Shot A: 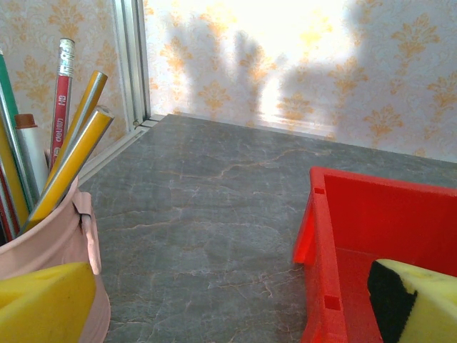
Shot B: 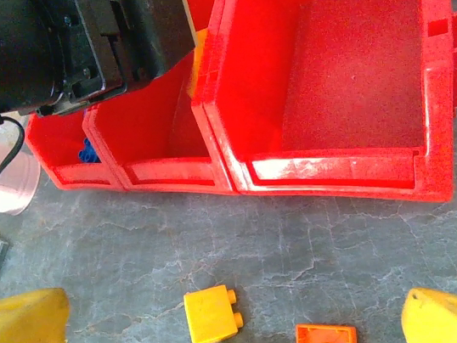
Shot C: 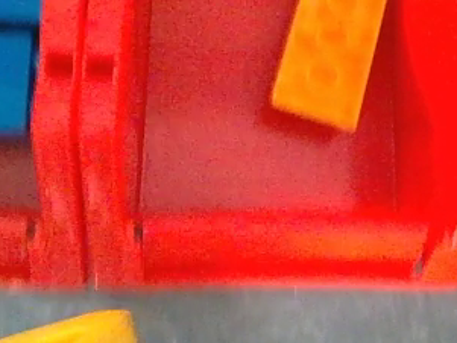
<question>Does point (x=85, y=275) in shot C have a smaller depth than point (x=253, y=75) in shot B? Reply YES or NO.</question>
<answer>YES.</answer>
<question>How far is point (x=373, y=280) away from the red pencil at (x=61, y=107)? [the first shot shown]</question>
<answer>16.2 centimetres.</answer>
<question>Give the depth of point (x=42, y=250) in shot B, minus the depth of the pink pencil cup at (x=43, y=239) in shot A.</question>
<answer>28.9 centimetres.</answer>
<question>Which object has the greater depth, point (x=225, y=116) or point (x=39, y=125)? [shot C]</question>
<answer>Point (x=225, y=116).</answer>
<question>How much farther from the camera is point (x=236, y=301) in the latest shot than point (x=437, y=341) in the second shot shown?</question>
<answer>14.7 centimetres.</answer>
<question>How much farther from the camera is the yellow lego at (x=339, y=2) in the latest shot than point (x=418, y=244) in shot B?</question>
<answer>4.0 centimetres.</answer>
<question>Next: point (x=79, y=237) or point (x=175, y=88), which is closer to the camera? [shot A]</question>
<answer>Point (x=79, y=237).</answer>
